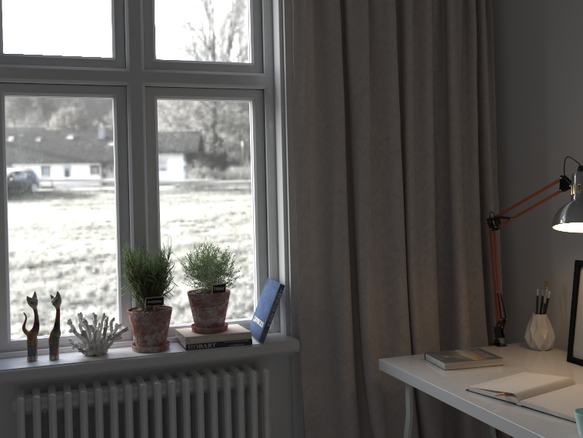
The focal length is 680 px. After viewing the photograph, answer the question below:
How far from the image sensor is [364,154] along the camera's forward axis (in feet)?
8.09

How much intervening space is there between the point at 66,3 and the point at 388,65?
1.18 meters

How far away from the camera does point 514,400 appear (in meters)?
1.86

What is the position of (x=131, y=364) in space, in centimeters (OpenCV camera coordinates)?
(-53, 48, 227)

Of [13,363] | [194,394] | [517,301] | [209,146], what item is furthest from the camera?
[517,301]

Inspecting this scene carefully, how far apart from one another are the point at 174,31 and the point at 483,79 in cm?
121

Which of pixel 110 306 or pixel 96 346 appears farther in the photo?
pixel 110 306

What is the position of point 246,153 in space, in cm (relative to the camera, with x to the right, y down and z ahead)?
(-17, -25, 261)

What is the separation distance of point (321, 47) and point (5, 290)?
1398mm

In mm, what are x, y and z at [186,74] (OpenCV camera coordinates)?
(-383, -528, 2460)

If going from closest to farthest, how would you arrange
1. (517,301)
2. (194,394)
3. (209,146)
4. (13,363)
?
(13,363), (194,394), (209,146), (517,301)

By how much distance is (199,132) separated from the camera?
2.54 meters

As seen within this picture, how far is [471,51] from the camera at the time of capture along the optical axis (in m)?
2.67

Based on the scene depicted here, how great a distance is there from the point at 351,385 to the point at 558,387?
0.77 metres

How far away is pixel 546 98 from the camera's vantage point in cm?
252

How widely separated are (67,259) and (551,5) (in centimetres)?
196

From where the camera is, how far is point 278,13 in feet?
8.24

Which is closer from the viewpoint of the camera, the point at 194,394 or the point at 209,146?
the point at 194,394

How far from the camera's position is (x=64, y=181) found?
7.78 feet

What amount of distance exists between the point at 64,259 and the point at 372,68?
1320mm

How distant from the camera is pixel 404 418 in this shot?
2.56 m

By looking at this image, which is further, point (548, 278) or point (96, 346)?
point (548, 278)

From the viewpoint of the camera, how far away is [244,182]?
8.55ft
